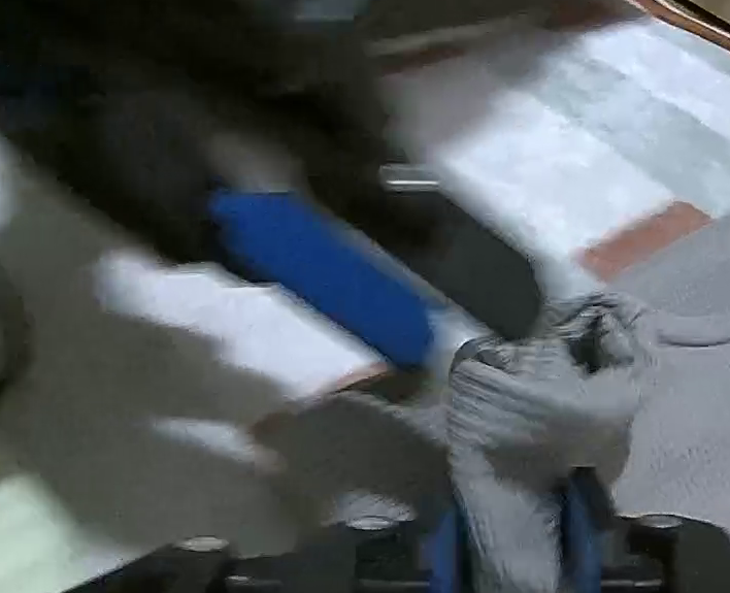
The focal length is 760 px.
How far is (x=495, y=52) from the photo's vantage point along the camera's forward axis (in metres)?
0.362

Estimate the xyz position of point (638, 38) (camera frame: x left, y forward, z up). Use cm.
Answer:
(-14.3, 38.6, 14.1)

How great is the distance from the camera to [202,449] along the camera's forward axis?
0.644 ft

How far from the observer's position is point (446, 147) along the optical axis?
0.998 feet

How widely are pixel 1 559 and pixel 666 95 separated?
0.332 m

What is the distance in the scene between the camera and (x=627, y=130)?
1.046ft

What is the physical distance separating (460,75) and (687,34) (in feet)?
0.506

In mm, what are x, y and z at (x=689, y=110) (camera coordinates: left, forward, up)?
(-149, 334, 89)

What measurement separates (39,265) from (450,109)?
0.178 m

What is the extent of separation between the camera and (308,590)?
0.081 metres

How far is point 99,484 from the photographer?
0.189m

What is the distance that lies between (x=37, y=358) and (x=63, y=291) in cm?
2.8

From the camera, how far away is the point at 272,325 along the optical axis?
0.754 feet

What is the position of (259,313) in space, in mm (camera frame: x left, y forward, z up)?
(32, 234, -5)

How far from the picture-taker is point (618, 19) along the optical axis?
1.311 feet

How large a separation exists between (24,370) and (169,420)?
2.04 inches

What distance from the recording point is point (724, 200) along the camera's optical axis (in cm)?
28.3
